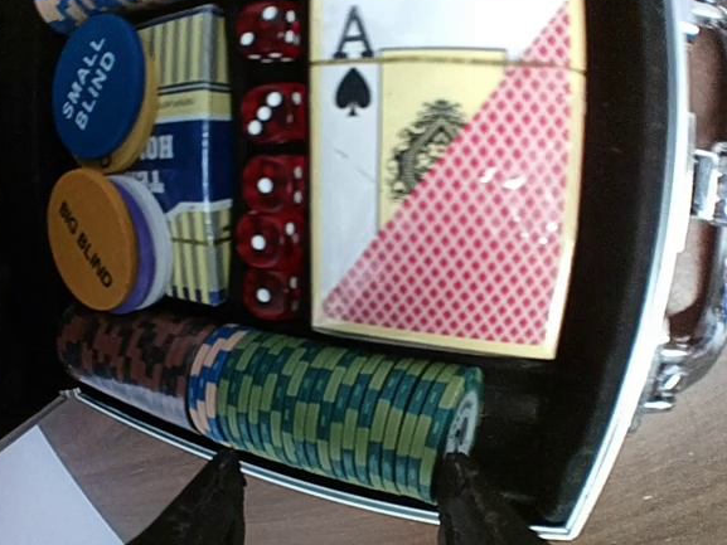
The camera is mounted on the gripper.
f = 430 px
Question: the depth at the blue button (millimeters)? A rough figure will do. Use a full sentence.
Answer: The camera sees the blue button at a depth of 113 millimetres.

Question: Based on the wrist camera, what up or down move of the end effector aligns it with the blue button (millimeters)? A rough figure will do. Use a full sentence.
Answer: From the hand camera's perspective, the blue button is offset from the gripper centerline by 88 millimetres up.

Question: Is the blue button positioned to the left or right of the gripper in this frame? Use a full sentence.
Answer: With respect to the fingers, the blue button is located on the left.

